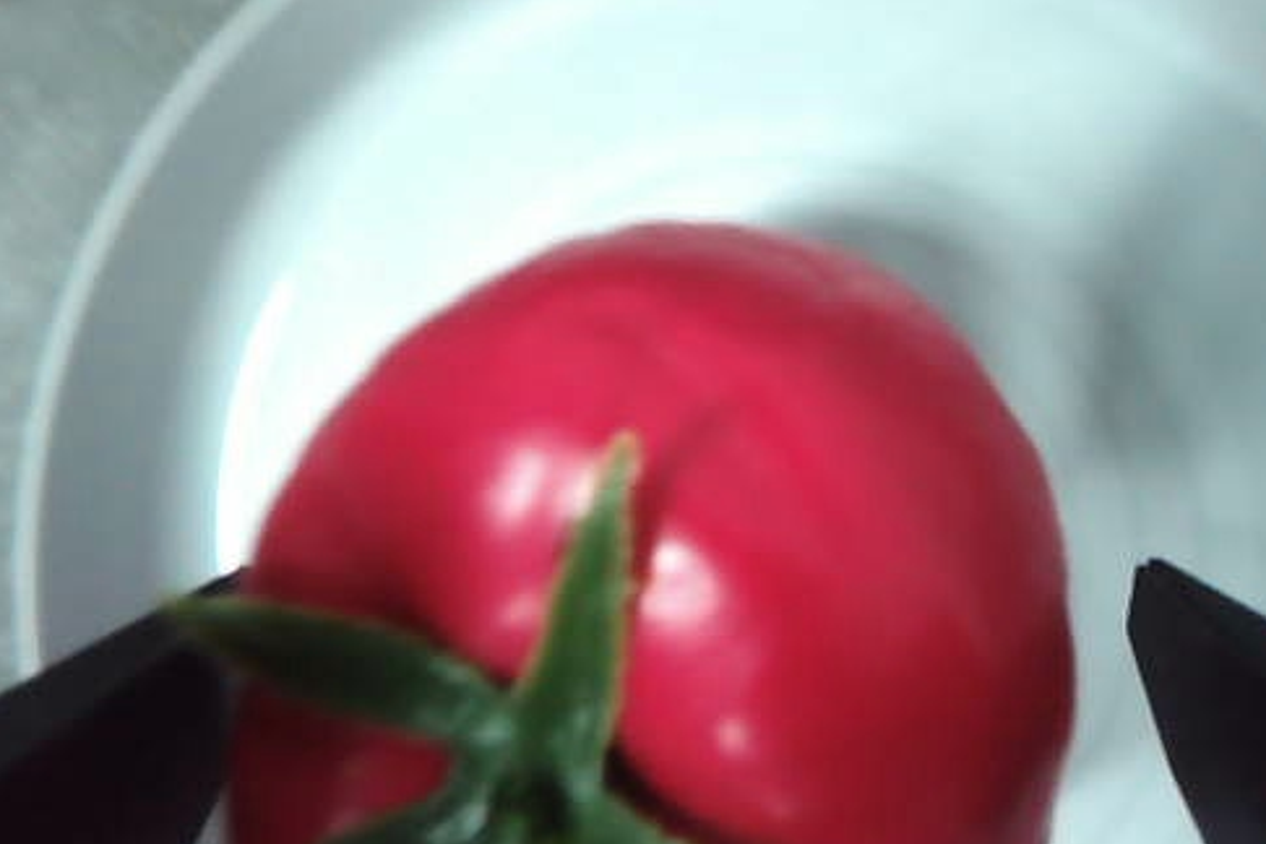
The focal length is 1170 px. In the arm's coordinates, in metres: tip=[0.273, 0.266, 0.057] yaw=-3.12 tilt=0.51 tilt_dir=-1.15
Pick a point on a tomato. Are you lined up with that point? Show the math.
Tomato: at (847, 715)
Spot straight below the gripper: (707, 601)
Gap right in the image ≈ 0.018 m
Gap up in the image ≈ -0.001 m
Image right, in the arm's axes = (cos(yaw), sin(yaw)) = (cos(-3.12), sin(-3.12)) = (-1.000, -0.022)
Image up, in the arm's axes = (-sin(yaw), cos(yaw)) = (0.022, -1.000)
Move = gap right × image right + gap up × image up = 0.018 × (-1.000, -0.022) + (-0.001) × (0.022, -1.000) = (-0.018, 0.001) m
Target = tip + move = (0.273, 0.266) + (-0.018, 0.001) = (0.255, 0.267) m
Distance to move = √((-0.018)² + 0.001²) = 0.018 m
Lined up (within 0.02 m)? 0.018 < 0.02, so yes
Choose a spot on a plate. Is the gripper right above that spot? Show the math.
Plate: at (970, 29)
Spot straight below the gripper: (707, 601)
Gap right in the image ≈ 0.027 m
Gap up in the image ≈ 0.066 m
Image right, in the arm's axes = (cos(yaw), sin(yaw)) = (cos(-3.12), sin(-3.12)) = (-1.000, -0.022)
Image up, in the arm's axes = (-sin(yaw), cos(yaw)) = (0.022, -1.000)
Move = gap right × image right + gap up × image up = 0.027 × (-1.000, -0.022) + 0.066 × (0.022, -1.000) = (-0.026, -0.067) m
Target = tip + move = (0.273, 0.266) + (-0.026, -0.067) = (0.247, 0.199) m
Distance to move = √((-0.026)² + (-0.067)²) = 0.072 m
Lined up (within 0.02 m)? 0.072 ≥ 0.02, so no
